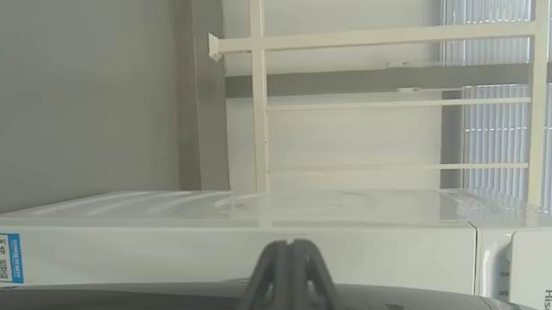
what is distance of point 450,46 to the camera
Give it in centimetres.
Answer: Roughly 110.9 cm.
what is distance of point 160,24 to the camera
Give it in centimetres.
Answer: Roughly 102.9 cm.
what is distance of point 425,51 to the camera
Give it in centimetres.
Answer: Roughly 112.2 cm.
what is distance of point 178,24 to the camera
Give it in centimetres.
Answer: Roughly 109.2 cm.
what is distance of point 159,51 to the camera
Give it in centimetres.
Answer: Roughly 102.6 cm.
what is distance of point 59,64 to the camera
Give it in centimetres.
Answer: Roughly 75.7 cm.
